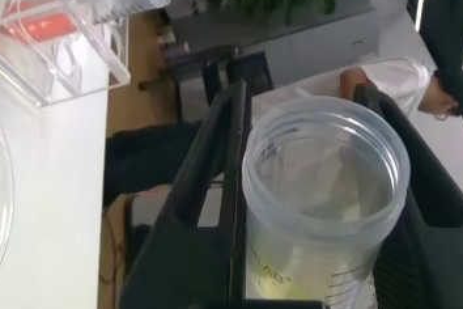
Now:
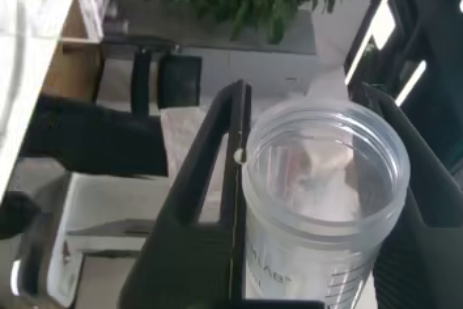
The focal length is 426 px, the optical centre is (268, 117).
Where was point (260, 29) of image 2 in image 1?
[311, 4]
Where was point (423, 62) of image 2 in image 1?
out of view
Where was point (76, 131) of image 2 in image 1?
[170, 157]
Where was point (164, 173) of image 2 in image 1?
hidden
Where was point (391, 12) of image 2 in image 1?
out of view
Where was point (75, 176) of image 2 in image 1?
hidden
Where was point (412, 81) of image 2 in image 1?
out of view
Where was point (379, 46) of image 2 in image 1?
out of view
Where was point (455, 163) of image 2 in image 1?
out of view
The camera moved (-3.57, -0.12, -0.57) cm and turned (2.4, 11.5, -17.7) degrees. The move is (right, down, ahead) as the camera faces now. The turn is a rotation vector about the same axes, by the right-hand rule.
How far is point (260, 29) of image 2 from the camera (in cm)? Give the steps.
Match in image 1: (311, 4)
Lens distortion: small
Without the rotation = (311, 4) rotated by (-2.4, -11.5, 17.7) degrees = (256, 29)
Disparity in x = 256 - 260 = -4 px, too small to triangulate
Depth by eye ≈ 335.9 cm
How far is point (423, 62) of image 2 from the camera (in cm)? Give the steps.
Match in image 1: out of view, so can't triangulate
Depth by eye ≈ 451.6 cm
